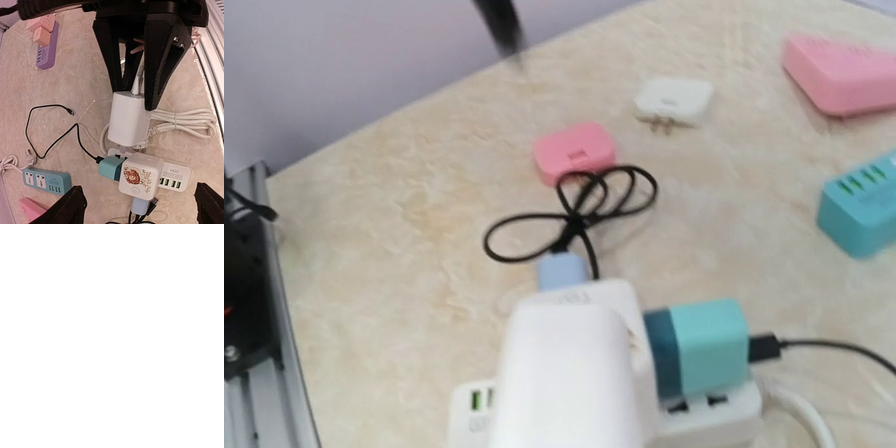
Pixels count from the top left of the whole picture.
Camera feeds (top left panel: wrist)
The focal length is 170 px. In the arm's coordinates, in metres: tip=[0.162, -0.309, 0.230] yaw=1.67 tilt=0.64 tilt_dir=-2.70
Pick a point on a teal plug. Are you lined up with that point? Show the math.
Teal plug: at (110, 169)
Spot straight below the gripper: (166, 153)
Gap right in the image ≈ -0.087 m
Gap up in the image ≈ -0.017 m
Image right, in the arm's axes = (cos(yaw), sin(yaw)) = (cos(1.67), sin(1.67)) = (-0.099, 0.995)
Image up, in the arm's axes = (-sin(yaw), cos(yaw)) = (-0.995, -0.099)
Move = gap right × image right + gap up × image up = -0.087 × (-0.099, 0.995) + (-0.017) × (-0.995, -0.099) = (0.026, -0.085) m
Target = tip + move = (0.162, -0.309) + (0.026, -0.085) = (0.188, -0.394) m
Length of the move = √(0.026² + (-0.085)²) = 0.089 m
Lined up (within 0.02 m)? 0.089 ≥ 0.02, so no
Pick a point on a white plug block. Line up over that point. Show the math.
White plug block: at (127, 119)
Spot straight below the gripper: (166, 153)
Gap right in the image ≈ -0.016 m
Gap up in the image ≈ 0.051 m
Image right, in the arm's axes = (cos(yaw), sin(yaw)) = (cos(1.67), sin(1.67)) = (-0.099, 0.995)
Image up, in the arm's axes = (-sin(yaw), cos(yaw)) = (-0.995, -0.099)
Move = gap right × image right + gap up × image up = -0.016 × (-0.099, 0.995) + 0.051 × (-0.995, -0.099) = (-0.049, -0.021) m
Target = tip + move = (0.162, -0.309) + (-0.049, -0.021) = (0.113, -0.330) m
Length of the move = √((-0.049)² + (-0.021)²) = 0.053 m
Lined up before moving (within 0.02 m)? 0.053 ≥ 0.02, so no
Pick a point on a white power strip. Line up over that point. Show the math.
White power strip: at (176, 176)
Spot straight below the gripper: (166, 153)
Gap right in the image ≈ 0.018 m
Gap up in the image ≈ -0.038 m
Image right, in the arm's axes = (cos(yaw), sin(yaw)) = (cos(1.67), sin(1.67)) = (-0.099, 0.995)
Image up, in the arm's axes = (-sin(yaw), cos(yaw)) = (-0.995, -0.099)
Move = gap right × image right + gap up × image up = 0.018 × (-0.099, 0.995) + (-0.038) × (-0.995, -0.099) = (0.036, 0.022) m
Target = tip + move = (0.162, -0.309) + (0.036, 0.022) = (0.198, -0.287) m
Length of the move = √(0.036² + 0.022²) = 0.042 m
Lined up before moving (within 0.02 m)? 0.042 ≥ 0.02, so no
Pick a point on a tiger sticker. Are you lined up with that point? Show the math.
Tiger sticker: at (132, 176)
Spot straight below the gripper: (166, 153)
Gap right in the image ≈ -0.045 m
Gap up in the image ≈ -0.024 m
Image right, in the arm's axes = (cos(yaw), sin(yaw)) = (cos(1.67), sin(1.67)) = (-0.099, 0.995)
Image up, in the arm's axes = (-sin(yaw), cos(yaw)) = (-0.995, -0.099)
Move = gap right × image right + gap up × image up = -0.045 × (-0.099, 0.995) + (-0.024) × (-0.995, -0.099) = (0.028, -0.042) m
Target = tip + move = (0.162, -0.309) + (0.028, -0.042) = (0.190, -0.351) m
Length of the move = √(0.028² + (-0.042)²) = 0.050 m
Lined up (within 0.02 m)? 0.050 ≥ 0.02, so no
